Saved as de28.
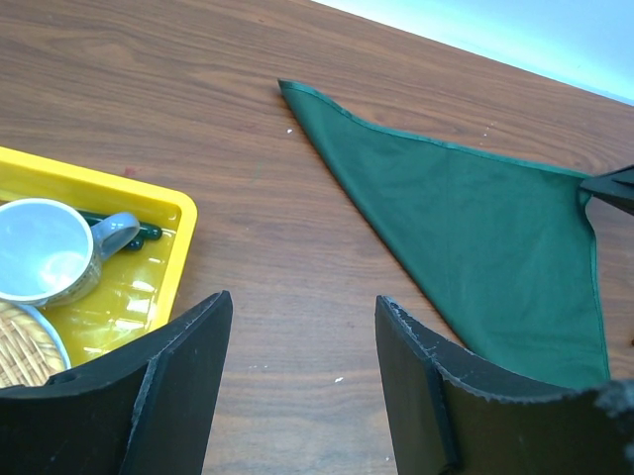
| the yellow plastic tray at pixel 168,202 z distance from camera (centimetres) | 31.1 |
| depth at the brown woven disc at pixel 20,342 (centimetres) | 26.8 |
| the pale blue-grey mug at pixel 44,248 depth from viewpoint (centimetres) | 27.3 |
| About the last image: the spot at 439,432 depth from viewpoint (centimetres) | 7.1 |
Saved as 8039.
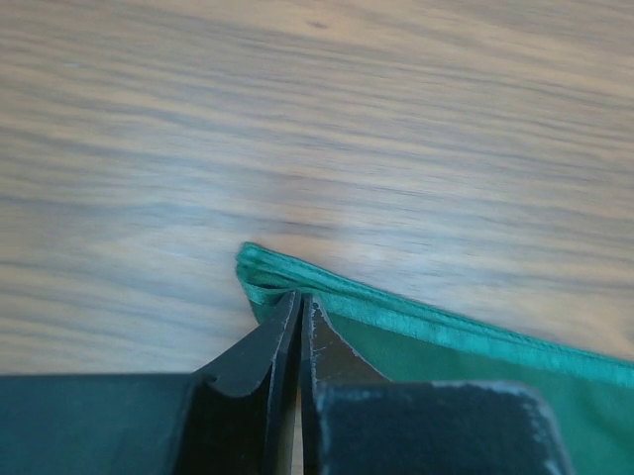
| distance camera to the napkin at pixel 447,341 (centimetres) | 15.6 |
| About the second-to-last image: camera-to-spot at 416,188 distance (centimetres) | 47.3 |
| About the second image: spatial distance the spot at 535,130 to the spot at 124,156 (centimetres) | 16.7 |
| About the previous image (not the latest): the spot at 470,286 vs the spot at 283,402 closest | spot at 283,402 |
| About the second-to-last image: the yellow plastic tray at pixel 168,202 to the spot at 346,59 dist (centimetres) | 31.7 |
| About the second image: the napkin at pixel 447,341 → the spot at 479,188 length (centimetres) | 6.4 |
